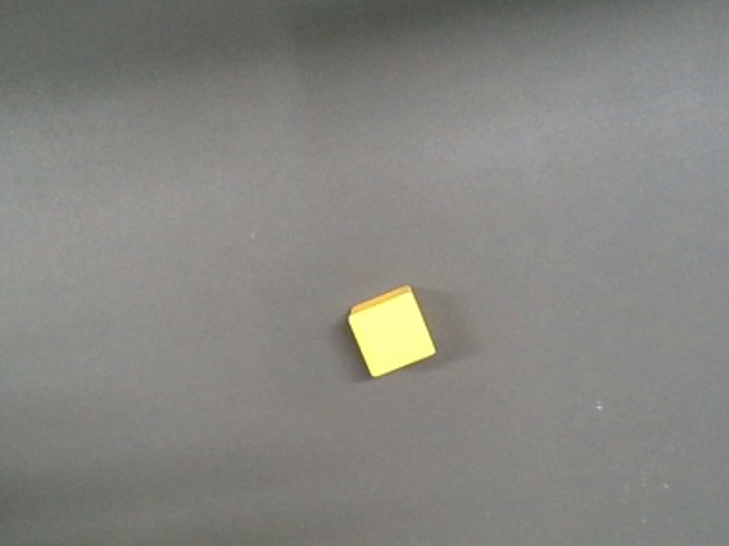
What width must the gripper clear to close on the yellow block? Tell me briefly.
=> The yellow block: about 4.9 centimetres.
